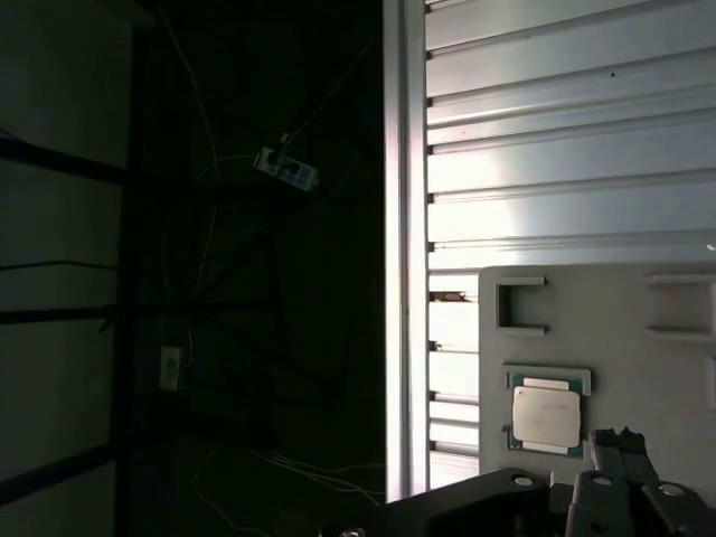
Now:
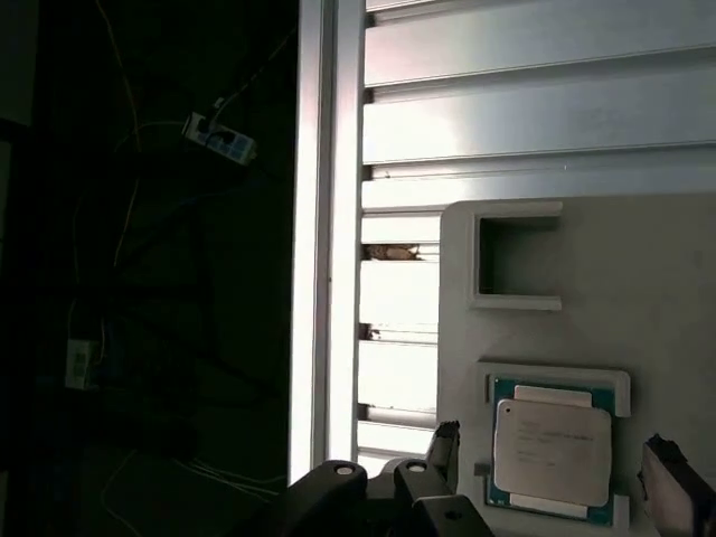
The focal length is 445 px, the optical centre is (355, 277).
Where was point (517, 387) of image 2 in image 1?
[525, 379]
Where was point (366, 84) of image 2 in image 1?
[429, 191]
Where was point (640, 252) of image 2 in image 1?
[596, 299]
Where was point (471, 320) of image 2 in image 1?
[498, 339]
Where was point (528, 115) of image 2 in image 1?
[530, 215]
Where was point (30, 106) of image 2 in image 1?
[127, 149]
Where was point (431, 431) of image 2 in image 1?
[476, 407]
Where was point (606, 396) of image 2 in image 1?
[577, 383]
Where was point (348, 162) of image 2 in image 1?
[419, 241]
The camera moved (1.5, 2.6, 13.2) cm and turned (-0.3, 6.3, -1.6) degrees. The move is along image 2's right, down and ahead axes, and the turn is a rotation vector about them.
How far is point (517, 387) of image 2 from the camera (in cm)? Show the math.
Same point in image 1: (525, 379)
Lens distortion: small
Corrected for the turn = (525, 379) rotated by (0.3, -6.3, 1.6) degrees = (468, 377)
Shift in x = 468 - 517 = -49 px
Pixels from centre = 468 - 355 = 113 px
Depth = (focal length * move right - pixels from centre * move ahead) / shift = (445 * 1.5 - 113 * 13.2) / (-49) = (667.5 - 1491.6) / (-49) = -824.1 / (-49) = 16.8 cm
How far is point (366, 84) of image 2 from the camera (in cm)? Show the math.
Same point in image 1: (429, 191)
Lens distortion: small
Corrected for the turn = (429, 191) rotated by (0.3, -6.3, 1.6) degrees = (382, 191)
Shift in y = 191 - 84 = 107 px
Pixels from centre = 191 - 277 = -86 px
Depth = (focal length * move down - pixels from centre * move ahead) / shift = (445 * 2.6 - (-86) * 13.2) / 107 = (1157 - (-1135.2)) / 107 = 2292.2 / 107 = 21.4 cm
